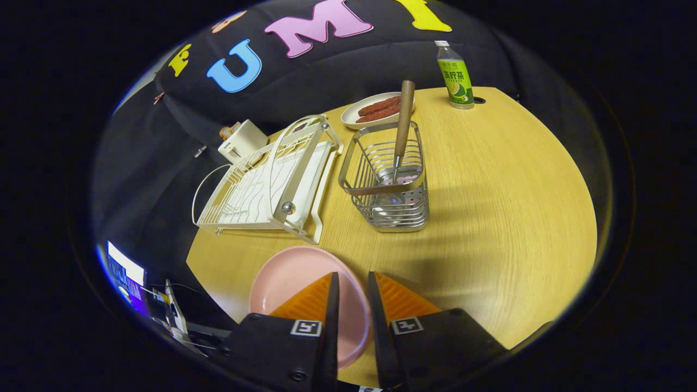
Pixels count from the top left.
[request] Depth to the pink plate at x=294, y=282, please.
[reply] 20.7 cm
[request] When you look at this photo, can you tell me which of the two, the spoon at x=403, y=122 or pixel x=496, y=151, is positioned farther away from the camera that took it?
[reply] pixel x=496, y=151
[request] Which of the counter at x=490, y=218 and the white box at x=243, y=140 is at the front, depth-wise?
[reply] the counter
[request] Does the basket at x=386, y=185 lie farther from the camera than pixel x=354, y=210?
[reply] no
